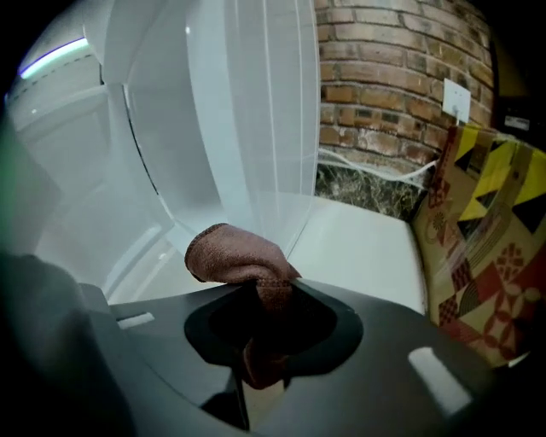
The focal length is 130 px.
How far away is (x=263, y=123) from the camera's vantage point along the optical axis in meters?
0.10

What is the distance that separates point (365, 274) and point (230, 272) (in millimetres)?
265

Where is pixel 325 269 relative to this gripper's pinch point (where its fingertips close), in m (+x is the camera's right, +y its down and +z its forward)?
(0.109, 0.057, 0.132)

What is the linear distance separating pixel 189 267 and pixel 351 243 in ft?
1.04

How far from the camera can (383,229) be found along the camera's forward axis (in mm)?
300

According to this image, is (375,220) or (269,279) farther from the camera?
(375,220)

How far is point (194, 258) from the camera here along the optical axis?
89 millimetres

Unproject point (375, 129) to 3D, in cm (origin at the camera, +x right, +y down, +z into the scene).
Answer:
(26.6, -22.5, 25.0)

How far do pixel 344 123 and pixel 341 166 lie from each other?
12.5 centimetres

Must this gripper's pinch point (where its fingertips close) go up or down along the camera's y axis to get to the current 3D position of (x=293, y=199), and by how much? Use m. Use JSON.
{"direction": "up", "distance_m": 0.076}

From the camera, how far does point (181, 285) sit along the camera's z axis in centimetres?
21.7

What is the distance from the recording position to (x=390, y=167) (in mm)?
278

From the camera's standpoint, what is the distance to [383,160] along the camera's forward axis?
282 millimetres

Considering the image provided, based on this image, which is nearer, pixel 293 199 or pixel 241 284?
pixel 241 284

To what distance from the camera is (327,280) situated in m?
0.22

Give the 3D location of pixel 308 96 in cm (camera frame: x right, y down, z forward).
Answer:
(4.8, -16.6, 14.1)

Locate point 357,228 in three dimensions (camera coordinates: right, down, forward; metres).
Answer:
(0.226, 0.037, 0.314)

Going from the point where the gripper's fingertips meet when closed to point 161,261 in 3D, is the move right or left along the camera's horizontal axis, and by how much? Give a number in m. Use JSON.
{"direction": "left", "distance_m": 0.287}

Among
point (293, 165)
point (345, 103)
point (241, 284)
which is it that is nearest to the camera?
point (241, 284)

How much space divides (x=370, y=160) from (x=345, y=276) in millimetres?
319

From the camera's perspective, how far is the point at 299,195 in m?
0.22

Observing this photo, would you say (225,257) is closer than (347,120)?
Yes

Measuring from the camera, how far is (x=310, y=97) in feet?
0.49

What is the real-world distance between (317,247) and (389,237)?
0.21 meters

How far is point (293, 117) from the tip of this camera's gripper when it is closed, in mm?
170

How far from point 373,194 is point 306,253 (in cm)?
27.4

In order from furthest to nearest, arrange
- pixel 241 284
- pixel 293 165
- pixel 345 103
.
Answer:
pixel 345 103
pixel 293 165
pixel 241 284
